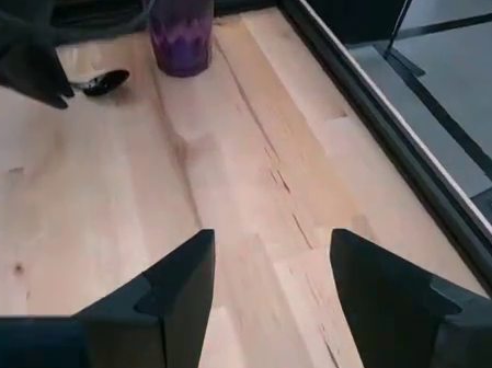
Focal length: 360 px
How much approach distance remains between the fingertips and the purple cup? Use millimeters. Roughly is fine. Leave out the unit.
271

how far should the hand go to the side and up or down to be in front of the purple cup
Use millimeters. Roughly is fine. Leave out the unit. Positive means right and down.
-64, -86

